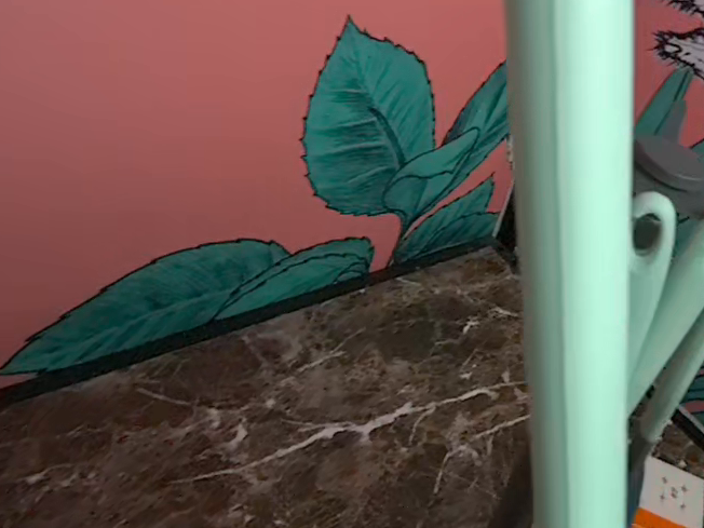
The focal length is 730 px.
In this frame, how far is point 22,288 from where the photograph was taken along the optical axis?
0.65 meters

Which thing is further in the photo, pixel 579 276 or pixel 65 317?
pixel 65 317

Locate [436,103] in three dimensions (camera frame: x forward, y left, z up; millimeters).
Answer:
(767, -90, 159)

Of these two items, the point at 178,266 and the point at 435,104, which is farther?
the point at 435,104

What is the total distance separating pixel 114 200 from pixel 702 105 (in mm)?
548

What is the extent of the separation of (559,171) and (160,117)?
1.924ft

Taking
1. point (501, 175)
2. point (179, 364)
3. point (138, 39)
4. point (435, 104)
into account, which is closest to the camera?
point (138, 39)

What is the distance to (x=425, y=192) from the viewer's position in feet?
2.76

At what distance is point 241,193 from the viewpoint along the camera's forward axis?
2.308 ft

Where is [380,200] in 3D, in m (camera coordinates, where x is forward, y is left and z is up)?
(0.805, -0.035, 0.065)

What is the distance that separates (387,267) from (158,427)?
31.1cm

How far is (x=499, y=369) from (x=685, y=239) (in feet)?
1.78

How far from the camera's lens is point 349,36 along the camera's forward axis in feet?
2.18

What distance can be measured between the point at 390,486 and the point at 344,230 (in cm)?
26.9

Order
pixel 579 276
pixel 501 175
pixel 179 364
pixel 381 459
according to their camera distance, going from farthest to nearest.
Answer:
pixel 501 175, pixel 179 364, pixel 381 459, pixel 579 276

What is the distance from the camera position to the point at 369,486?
24.52 inches

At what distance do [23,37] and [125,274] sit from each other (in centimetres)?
21.0

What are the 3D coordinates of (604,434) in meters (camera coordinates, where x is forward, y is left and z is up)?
(0.073, -0.026, -0.017)

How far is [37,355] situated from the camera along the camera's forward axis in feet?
2.26

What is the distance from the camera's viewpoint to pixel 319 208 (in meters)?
0.77

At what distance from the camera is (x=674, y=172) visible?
8.78 inches

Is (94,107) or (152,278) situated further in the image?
(152,278)

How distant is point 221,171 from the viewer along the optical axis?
67.9 centimetres
